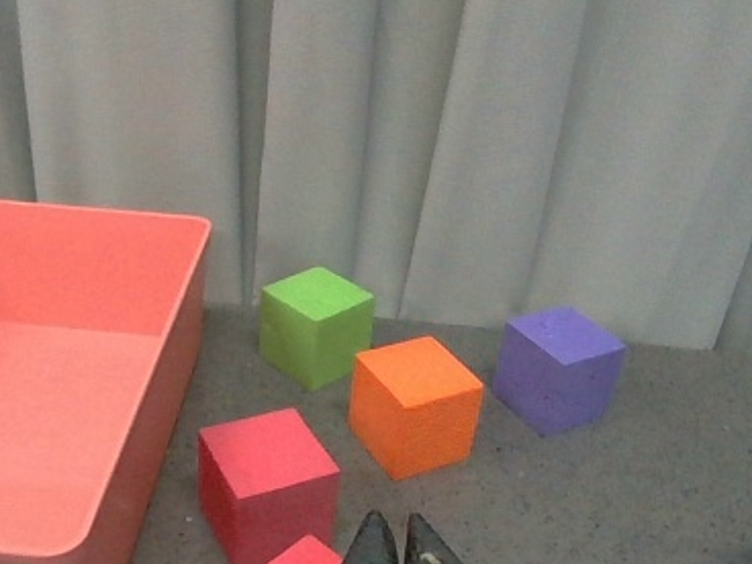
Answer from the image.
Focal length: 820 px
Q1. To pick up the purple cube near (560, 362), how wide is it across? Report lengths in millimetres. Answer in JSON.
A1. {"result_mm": 85}

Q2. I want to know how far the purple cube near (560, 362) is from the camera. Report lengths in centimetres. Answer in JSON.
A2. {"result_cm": 53.0}

